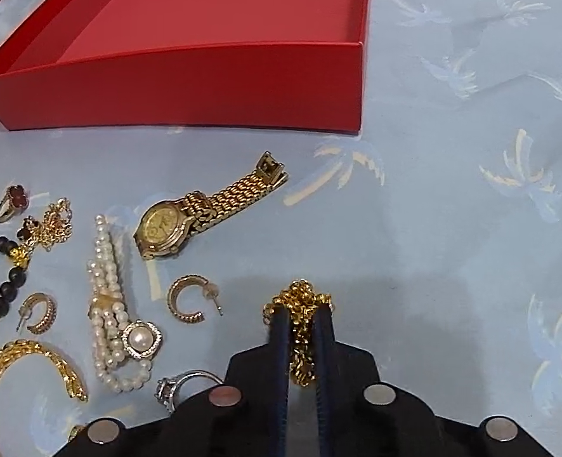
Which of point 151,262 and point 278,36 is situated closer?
point 151,262

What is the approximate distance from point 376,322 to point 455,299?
0.099ft

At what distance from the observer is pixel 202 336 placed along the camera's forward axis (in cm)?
13.0

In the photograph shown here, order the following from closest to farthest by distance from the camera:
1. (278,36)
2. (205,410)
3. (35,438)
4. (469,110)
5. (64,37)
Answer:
(205,410) → (35,438) → (469,110) → (278,36) → (64,37)

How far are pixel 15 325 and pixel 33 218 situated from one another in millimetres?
58

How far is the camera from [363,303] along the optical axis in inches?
5.19

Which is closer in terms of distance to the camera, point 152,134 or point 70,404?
point 70,404

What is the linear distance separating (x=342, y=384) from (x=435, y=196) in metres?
0.10

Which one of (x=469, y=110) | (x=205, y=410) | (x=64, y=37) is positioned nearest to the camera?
(x=205, y=410)

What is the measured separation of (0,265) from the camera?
15.6cm

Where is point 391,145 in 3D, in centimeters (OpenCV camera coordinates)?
(5.1, -3.8, 17.3)

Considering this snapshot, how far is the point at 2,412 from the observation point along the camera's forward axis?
11.4 centimetres

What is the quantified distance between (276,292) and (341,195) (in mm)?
50

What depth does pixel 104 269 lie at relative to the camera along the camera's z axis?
13.7 cm

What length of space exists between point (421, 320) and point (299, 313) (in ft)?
0.14

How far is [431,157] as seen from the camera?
0.17 m

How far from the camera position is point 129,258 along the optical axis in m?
0.15

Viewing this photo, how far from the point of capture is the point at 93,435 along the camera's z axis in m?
0.07

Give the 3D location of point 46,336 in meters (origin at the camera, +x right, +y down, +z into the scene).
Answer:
(-0.095, 0.043, 0.134)

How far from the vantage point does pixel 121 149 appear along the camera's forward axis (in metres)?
0.19

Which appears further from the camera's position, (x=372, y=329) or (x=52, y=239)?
(x=52, y=239)

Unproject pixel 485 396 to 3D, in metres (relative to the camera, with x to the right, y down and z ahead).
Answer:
(0.065, 0.055, 0.106)

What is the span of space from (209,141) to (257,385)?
13.0 cm
